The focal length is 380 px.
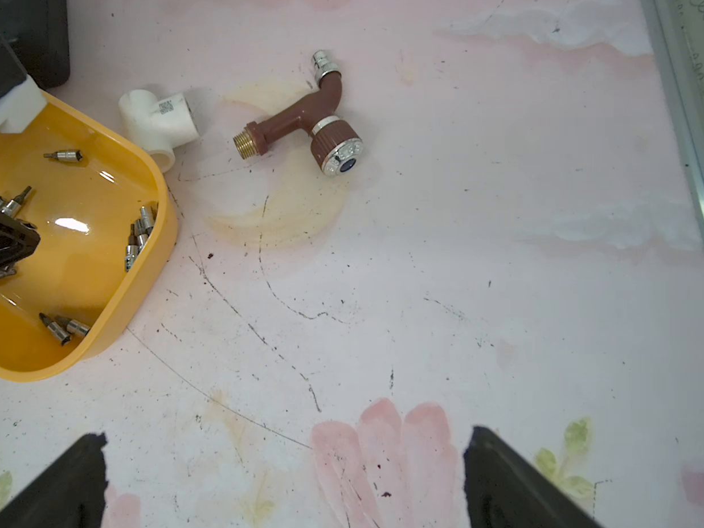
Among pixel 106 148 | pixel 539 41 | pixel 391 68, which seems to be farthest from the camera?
pixel 539 41

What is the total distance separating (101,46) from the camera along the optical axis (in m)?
0.320

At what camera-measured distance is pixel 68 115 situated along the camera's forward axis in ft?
0.801

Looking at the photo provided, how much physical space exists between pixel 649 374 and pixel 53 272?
1.520 feet

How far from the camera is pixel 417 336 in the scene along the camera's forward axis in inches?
12.31

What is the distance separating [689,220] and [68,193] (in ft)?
1.682

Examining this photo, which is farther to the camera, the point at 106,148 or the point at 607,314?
the point at 607,314

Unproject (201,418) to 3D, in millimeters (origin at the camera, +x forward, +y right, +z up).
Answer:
(280, -114, -108)

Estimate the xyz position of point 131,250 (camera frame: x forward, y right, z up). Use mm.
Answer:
(282, -178, 10)

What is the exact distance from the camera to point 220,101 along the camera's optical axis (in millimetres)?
326

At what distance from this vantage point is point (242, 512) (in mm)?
274

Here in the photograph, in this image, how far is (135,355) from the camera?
0.280m

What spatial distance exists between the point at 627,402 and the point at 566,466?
2.48 inches

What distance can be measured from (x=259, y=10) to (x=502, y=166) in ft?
0.862

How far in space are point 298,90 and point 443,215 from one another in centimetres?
16.4

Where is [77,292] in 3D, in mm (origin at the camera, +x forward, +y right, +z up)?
(278, -223, -22)

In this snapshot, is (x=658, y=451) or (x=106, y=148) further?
(x=658, y=451)

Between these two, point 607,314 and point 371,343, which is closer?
point 371,343

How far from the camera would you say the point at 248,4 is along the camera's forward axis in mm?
348

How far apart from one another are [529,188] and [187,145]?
0.294 meters

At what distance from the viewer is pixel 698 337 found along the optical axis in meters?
0.341

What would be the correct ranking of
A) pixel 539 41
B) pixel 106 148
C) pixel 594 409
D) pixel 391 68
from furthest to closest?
pixel 539 41
pixel 391 68
pixel 594 409
pixel 106 148

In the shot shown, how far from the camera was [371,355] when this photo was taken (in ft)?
1.002
